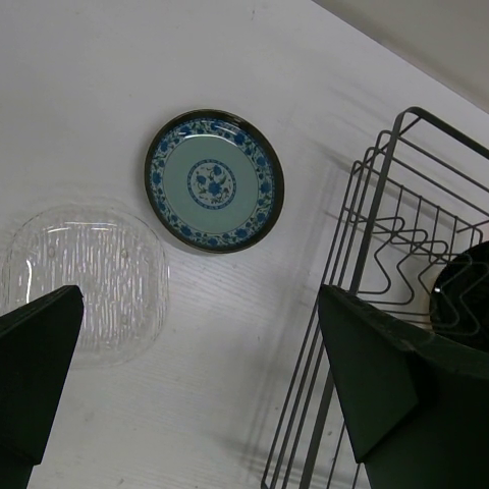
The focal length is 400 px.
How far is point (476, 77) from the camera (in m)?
0.541
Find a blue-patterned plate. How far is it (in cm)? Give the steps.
Location: (213, 172)
Edge pixels: (162, 128), (266, 232)
Size in the image = sqrt((266 - 162)**2 + (232 - 128)**2) = 147 px
Actual size ~ 14.8 cm
Depth = focal length * actual size / size in the image = 400 * 14.8 / 147 = 40.3 cm
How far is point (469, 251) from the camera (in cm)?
43.8
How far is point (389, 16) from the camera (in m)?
0.494
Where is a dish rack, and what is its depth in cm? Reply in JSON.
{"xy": [430, 194], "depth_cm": 51.5}
